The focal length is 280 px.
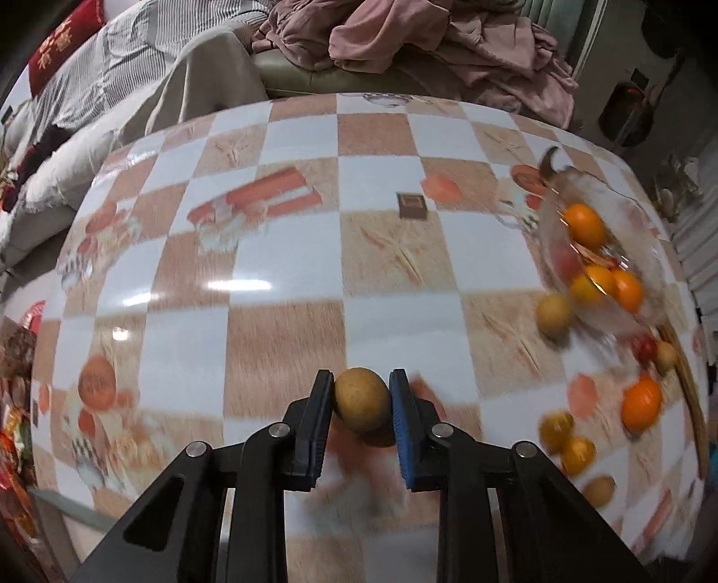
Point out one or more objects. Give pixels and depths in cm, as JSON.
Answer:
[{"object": "brown round fruit", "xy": [361, 398], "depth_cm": 10.7}]

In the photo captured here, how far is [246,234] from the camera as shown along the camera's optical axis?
16.4 centimetres

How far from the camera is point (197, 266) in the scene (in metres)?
0.155

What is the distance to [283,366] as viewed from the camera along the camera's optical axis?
0.133m

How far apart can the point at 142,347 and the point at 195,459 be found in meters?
0.117

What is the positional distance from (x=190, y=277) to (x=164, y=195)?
105 millimetres

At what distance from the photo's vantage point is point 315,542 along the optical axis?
9.8 cm

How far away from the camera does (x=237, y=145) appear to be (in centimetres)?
20.1

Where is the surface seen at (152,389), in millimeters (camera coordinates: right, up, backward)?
(-123, -49, -123)

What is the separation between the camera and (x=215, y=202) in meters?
0.176

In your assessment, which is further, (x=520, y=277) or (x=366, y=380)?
(x=520, y=277)

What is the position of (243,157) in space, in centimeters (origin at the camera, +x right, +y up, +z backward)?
(-10.1, 12.7, -19.6)

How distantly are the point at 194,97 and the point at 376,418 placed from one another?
825 mm

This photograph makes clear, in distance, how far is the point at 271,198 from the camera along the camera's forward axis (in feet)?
0.578

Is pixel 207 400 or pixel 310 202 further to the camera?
pixel 310 202

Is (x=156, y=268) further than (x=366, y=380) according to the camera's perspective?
Yes

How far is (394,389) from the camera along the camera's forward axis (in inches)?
4.16

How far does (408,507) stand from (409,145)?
0.827ft
